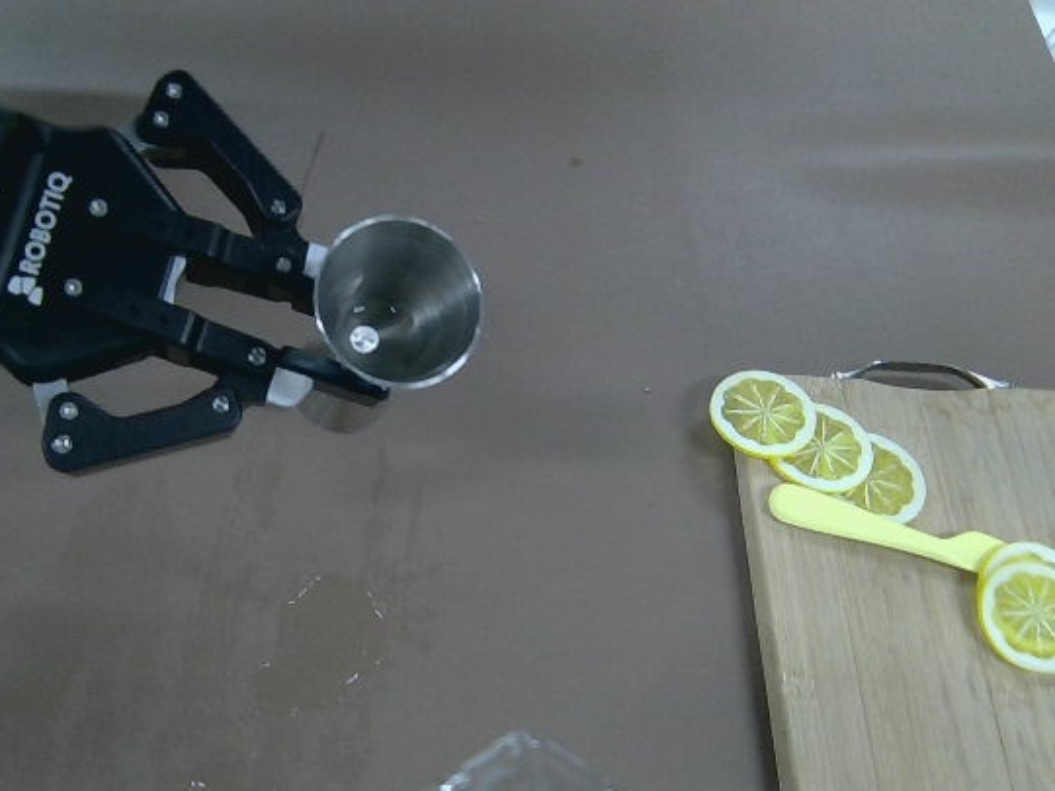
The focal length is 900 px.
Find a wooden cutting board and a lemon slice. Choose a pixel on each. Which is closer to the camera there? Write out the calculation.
Wooden cutting board: pixel (913, 741), depth ≈ 44.1 cm
Lemon slice: pixel (762, 411), depth ≈ 51.5 cm
Comparison: 44.1 < 51.5
Closer: wooden cutting board
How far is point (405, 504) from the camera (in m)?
0.499
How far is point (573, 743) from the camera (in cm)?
44.6
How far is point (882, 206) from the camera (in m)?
0.625
